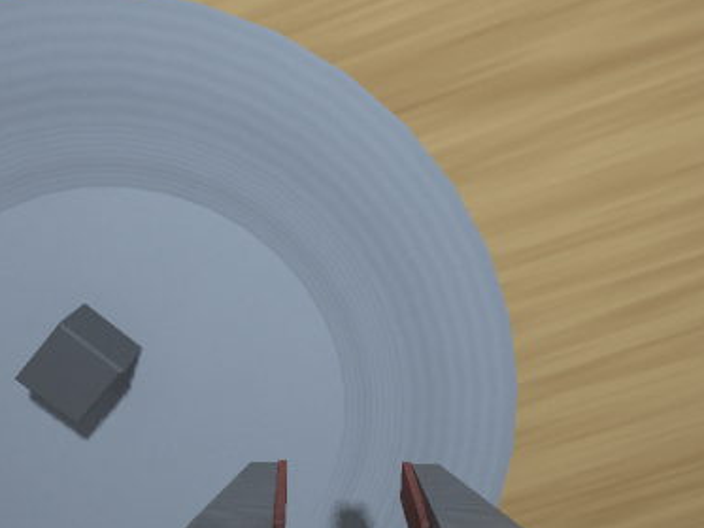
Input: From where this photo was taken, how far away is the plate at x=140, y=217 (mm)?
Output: 194 millimeters
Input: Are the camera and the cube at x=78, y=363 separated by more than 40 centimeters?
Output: No
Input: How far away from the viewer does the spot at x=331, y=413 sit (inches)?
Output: 8.4 inches
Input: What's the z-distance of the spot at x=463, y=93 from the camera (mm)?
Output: 199 millimeters
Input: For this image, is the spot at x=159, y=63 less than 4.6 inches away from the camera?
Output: No
